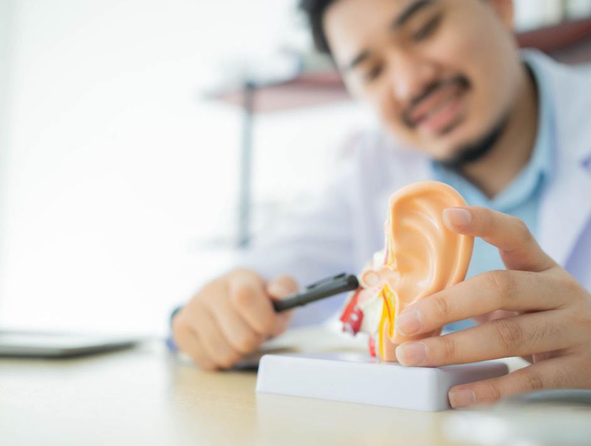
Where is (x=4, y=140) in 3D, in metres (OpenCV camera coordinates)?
(-1.46, -0.42, 2.76)

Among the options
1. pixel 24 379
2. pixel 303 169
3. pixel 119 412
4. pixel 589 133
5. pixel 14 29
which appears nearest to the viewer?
pixel 119 412

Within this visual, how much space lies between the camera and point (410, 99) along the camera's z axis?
1211 millimetres

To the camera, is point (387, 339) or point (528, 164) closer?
point (387, 339)

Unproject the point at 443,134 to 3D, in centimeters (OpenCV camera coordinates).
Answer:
(33, -20, 125)

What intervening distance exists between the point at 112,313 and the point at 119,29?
4.66 ft

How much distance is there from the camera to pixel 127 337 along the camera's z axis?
89 centimetres

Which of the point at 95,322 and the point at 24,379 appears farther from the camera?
the point at 95,322

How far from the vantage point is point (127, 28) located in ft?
9.10

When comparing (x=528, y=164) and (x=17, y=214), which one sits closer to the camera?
(x=528, y=164)

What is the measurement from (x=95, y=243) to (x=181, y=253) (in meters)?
0.47

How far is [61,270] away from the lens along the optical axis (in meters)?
2.74

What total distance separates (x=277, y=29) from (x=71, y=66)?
110 centimetres

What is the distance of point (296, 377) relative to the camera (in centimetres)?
46

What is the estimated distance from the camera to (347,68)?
4.22ft

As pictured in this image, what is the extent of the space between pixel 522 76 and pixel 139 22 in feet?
6.74

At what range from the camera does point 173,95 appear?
107 inches

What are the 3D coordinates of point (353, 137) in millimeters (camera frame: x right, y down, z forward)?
(193, -288, 1845)

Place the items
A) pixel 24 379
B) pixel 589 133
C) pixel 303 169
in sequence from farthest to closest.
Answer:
pixel 303 169
pixel 589 133
pixel 24 379

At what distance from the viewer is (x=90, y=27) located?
111 inches

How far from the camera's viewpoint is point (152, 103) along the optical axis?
8.98 ft

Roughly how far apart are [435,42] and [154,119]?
188 cm

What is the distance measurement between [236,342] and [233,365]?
1.6 inches
